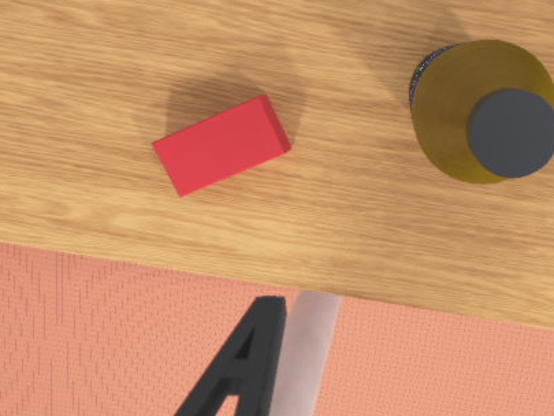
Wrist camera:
How far away from the viewer does the bottle near (495, 122) sit in centimetres? Answer: 15.7 centimeters
Is point (510, 333) farther from the camera than the block near (222, 145)? True or false? Answer: true
Find how much deeper point (93, 349) is than point (293, 95) in this image. [centimetres] Answer: 98.8 centimeters
